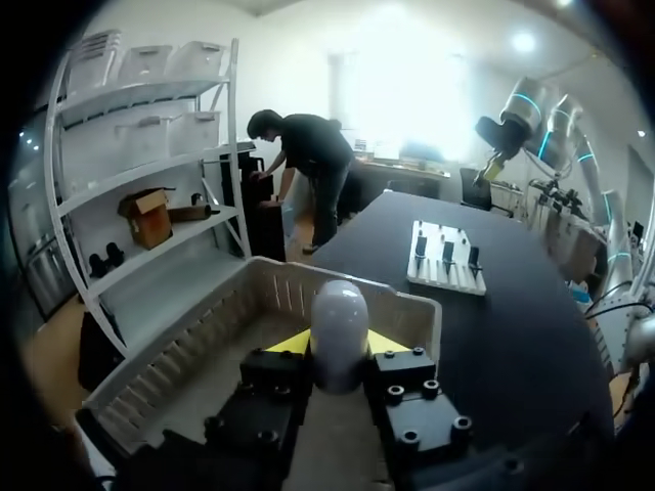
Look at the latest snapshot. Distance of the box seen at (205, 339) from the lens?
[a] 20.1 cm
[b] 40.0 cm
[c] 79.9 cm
a
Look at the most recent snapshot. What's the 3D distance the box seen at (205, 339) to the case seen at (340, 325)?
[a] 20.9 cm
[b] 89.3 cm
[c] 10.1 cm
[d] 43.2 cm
a
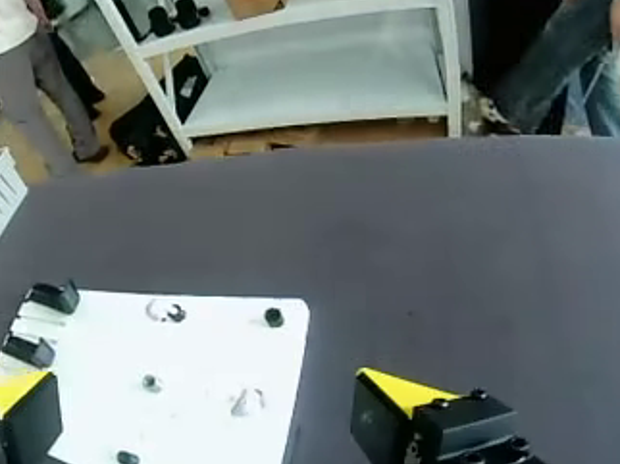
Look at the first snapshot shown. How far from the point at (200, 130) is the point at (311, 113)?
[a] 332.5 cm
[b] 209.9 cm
b
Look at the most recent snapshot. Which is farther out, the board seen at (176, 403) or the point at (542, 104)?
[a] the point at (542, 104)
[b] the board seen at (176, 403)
a
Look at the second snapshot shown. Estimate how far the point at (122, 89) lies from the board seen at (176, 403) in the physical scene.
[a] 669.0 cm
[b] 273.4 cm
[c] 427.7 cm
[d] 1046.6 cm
b
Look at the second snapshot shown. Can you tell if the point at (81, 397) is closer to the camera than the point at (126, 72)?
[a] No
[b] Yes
b
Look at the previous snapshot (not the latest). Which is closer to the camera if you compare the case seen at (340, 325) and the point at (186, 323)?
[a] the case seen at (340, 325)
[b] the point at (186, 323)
a
